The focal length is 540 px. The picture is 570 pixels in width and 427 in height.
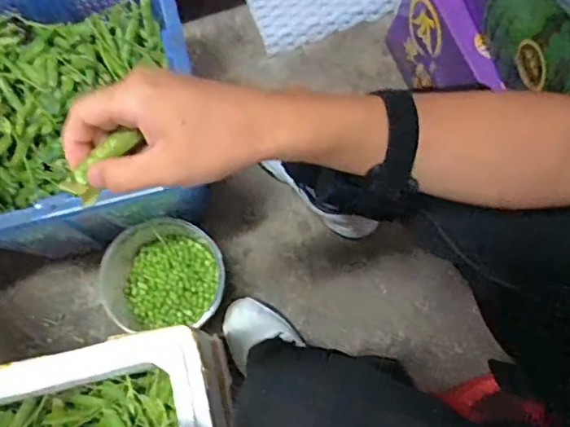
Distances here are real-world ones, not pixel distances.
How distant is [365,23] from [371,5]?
0.036 meters

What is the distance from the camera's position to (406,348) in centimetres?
90.4

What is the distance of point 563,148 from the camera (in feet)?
1.188

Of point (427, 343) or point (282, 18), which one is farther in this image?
point (282, 18)

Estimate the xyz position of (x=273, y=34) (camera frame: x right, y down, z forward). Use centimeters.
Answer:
(-2.2, -34.0, 102.9)

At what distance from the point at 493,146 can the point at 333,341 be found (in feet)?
1.921

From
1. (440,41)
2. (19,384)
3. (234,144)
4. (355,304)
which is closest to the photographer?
(234,144)

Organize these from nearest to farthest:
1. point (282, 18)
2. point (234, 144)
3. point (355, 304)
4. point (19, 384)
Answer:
point (234, 144) → point (19, 384) → point (355, 304) → point (282, 18)

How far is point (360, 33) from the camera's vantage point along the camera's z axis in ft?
3.485

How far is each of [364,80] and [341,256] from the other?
358 millimetres

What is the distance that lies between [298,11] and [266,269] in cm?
49.3

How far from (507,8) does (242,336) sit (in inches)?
22.67

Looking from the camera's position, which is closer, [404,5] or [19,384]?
[19,384]

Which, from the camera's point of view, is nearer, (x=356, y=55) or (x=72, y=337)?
(x=72, y=337)

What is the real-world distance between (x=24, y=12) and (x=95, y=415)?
0.582m

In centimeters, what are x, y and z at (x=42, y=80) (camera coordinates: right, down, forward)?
(-35.1, -19.3, 78.3)

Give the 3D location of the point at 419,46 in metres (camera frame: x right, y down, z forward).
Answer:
(0.223, -0.277, 0.895)

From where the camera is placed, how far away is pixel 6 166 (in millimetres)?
797

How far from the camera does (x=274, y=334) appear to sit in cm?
82.6

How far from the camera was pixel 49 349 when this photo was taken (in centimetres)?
89.5

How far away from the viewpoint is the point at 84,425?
0.716 metres

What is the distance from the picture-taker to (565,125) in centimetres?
36.2

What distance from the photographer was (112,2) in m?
0.819
